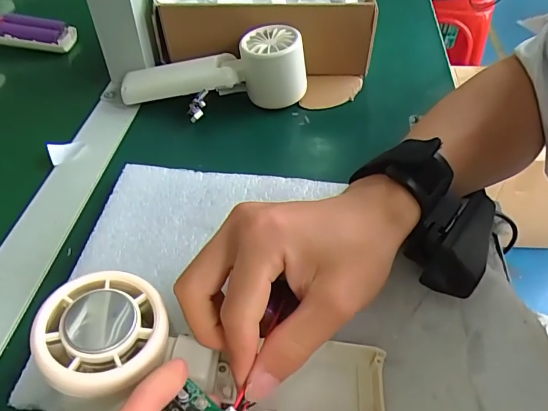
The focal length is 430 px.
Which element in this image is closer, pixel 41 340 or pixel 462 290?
pixel 41 340

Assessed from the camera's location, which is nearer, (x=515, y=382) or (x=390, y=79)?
(x=515, y=382)

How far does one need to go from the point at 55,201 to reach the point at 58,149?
5.6 cm

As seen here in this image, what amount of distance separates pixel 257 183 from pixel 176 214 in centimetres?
6.2

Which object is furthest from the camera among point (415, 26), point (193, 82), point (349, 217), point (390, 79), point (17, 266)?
point (415, 26)

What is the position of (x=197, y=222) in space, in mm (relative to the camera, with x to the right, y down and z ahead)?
(-53, 12, 297)

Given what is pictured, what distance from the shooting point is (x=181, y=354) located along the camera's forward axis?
206mm

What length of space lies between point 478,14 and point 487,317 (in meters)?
1.373

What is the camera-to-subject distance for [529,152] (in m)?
0.317

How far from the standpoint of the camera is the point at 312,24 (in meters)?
0.402

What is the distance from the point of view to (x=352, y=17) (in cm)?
39.2

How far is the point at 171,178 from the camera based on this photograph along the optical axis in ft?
1.053

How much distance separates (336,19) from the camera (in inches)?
15.56

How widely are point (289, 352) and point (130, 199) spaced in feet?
0.580

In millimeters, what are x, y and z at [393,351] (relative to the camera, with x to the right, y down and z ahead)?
(66, 81, 239)

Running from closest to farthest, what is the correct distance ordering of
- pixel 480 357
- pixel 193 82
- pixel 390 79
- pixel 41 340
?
1. pixel 41 340
2. pixel 480 357
3. pixel 193 82
4. pixel 390 79

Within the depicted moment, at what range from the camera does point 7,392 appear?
0.729 feet

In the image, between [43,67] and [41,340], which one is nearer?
[41,340]

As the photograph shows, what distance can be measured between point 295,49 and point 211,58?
0.082 m

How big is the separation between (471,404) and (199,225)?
191 millimetres

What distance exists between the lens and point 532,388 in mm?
223

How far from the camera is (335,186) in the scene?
31.9 centimetres

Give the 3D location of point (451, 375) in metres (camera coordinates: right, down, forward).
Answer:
(0.095, 0.091, 0.230)
